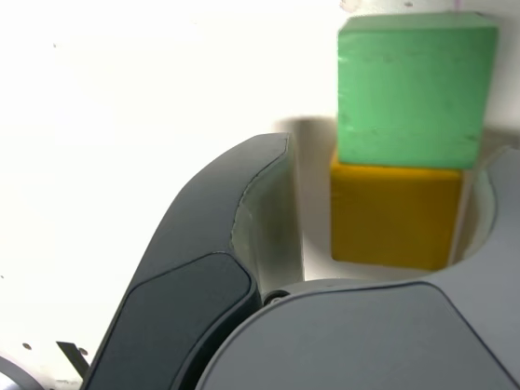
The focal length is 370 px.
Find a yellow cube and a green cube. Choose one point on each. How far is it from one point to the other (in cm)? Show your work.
Yellow cube: at (394, 217), depth ≈ 11.8 cm
Green cube: at (409, 95), depth ≈ 10.4 cm
Offset in the image plane ≈ 3.7 cm
Depth offset = 11.8 - 10.4 = 1.4 cm
Distance = √(offset in the image plane² + depth offset²) = √(3.7² + 1.4²) = 4.0 cm
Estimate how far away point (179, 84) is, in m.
0.16
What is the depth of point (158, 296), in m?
0.07
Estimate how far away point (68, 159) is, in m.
0.20
